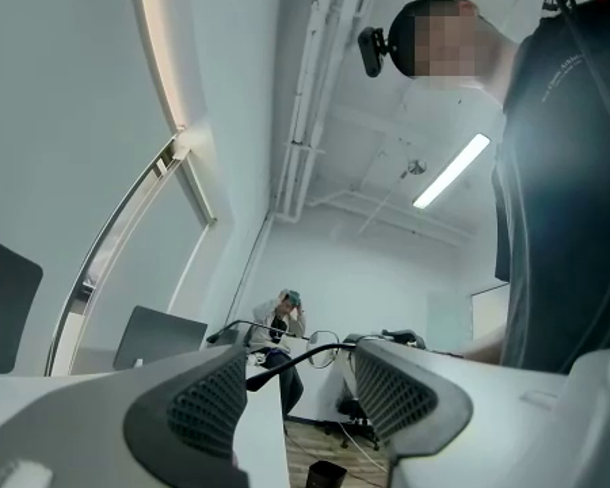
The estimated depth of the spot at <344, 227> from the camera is 305 centimeters.
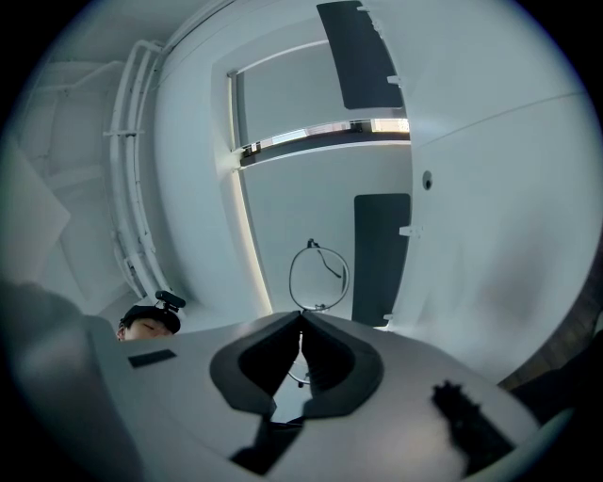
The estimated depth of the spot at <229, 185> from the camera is 84 centimeters.
